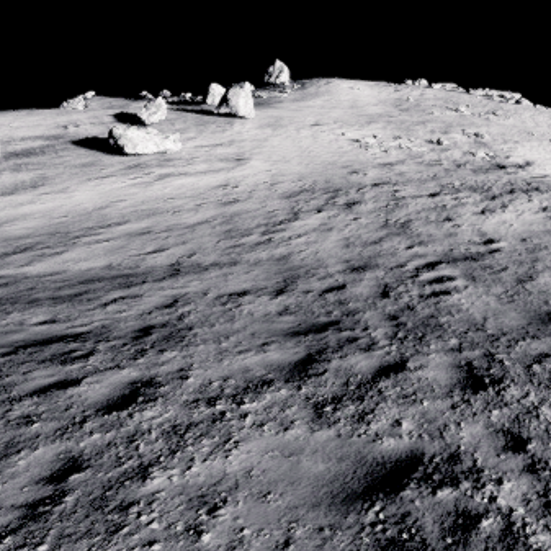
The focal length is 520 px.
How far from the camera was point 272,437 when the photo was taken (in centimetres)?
518

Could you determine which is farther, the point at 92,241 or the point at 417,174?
the point at 417,174

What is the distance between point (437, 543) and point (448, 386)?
107 inches

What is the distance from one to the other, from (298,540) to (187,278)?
27.9 feet

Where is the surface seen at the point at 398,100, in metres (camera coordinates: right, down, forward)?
(13.05, -18.52, 53.97)

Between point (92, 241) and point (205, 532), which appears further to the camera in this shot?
point (92, 241)

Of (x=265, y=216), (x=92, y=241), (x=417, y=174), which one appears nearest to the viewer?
(x=92, y=241)

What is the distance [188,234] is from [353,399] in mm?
10804

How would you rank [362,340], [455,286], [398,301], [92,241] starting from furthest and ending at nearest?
[92,241] > [455,286] > [398,301] > [362,340]

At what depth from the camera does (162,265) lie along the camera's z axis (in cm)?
1325

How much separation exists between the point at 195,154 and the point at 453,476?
25758 millimetres

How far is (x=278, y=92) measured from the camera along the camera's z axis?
188 feet

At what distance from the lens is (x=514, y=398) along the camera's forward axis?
584cm

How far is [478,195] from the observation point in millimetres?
20128

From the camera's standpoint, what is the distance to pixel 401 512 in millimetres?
4023

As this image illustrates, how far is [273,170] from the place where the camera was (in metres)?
25.1

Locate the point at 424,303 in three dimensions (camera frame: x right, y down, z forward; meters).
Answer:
(2.82, 0.51, 9.73)

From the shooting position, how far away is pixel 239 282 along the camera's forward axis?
11466mm

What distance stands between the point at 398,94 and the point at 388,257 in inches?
1939

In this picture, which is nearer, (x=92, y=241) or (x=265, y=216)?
(x=92, y=241)

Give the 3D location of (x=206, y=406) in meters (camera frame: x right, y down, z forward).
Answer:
(-0.74, 1.43, 5.87)

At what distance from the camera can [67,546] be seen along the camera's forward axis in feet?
12.5

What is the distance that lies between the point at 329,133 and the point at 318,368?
99.8 ft
